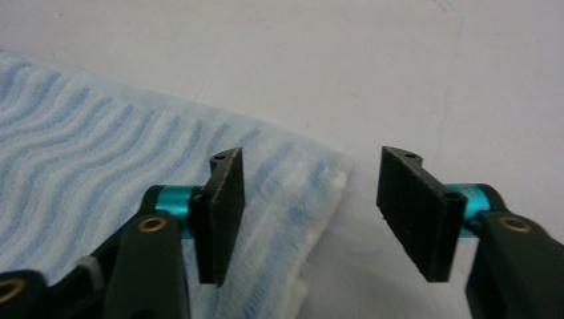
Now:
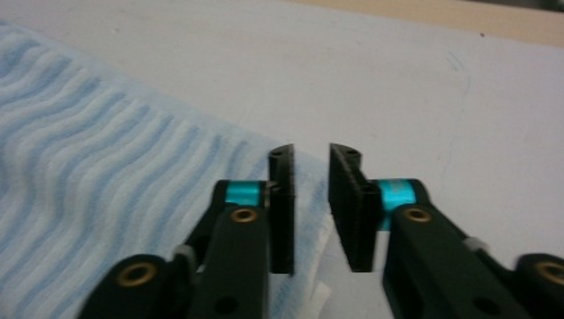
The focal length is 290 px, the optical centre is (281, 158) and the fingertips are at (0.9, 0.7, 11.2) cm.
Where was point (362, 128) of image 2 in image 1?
[341, 88]
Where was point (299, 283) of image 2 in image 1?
[272, 282]
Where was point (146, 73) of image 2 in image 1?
[96, 58]
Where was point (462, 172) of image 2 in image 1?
[462, 124]
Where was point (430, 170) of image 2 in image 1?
[423, 127]
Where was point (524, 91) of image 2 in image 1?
[527, 24]
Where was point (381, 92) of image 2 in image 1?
[359, 45]
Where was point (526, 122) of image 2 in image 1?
[533, 60]
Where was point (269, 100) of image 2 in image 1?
[232, 70]
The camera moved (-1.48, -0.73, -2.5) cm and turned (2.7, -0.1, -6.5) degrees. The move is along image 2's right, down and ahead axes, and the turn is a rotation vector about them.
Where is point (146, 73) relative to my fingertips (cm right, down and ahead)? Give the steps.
Same point in image 1: (96, 58)
Lens distortion: small
With the camera's turn undone = (96, 58) rotated by (-2.7, 0.1, 6.5) degrees = (111, 53)
Parallax in x = 111 − 146 = -35 px
Pixels from centre = 111 − 281 = -170 px
Depth = (focal length × move right − pixels from centre × move ahead) ÷ parallax = (290 × (-1.48) − (-170) × (-2.5)) ÷ (-35) = (-429.2 − 425) ÷ (-35) = -854.2 ÷ (-35) = 24.4 cm
Right of the camera = (x − centre x) × depth ÷ focal length = (146 − 281) × 24.4 ÷ 290 = -11.4 cm
Down from the camera = (y − centre y) × depth ÷ focal length = (73 − 158) × 24.4 ÷ 290 = -7.2 cm
Offset = (right, down, depth) − fingertips = (-11.4, -7.2, 24.4) − (0.9, 0.7, 11.2) = (-12.3, -7.9, 13.2) cm
Would the fingertips close on that exact spot? no
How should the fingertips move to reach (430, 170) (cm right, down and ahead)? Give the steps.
Same point in image 1: (423, 127)
Lens distortion: small
With the camera's turn undone = (423, 127) rotated by (-2.7, 0.1, 6.5) degrees = (425, 157)
Parallax in y = 157 − 170 = -13 px
Pixels from centre = 157 − 158 = -1 px
Depth = (focal length × move down − pixels from centre × move ahead) ÷ parallax = (290 × (-0.73) − (-1) × (-2.5)) ÷ (-13) = (-211.7 − 2.5) ÷ (-13) = -214.2 ÷ (-13) = 16.5 cm
Right of the camera = (x − centre x) × depth ÷ focal length = (430 − 281) × 16.5 ÷ 290 = 8.5 cm
Down from the camera = (y − centre y) × depth ÷ focal length = (170 − 158) × 16.5 ÷ 290 = 0.7 cm
Offset = (right, down, depth) − fingertips = (8.5, 0.7, 16.5) − (0.9, 0.7, 11.2) = (7.6, 0.0, 5.3) cm
Would the fingertips close on that exact spot? no
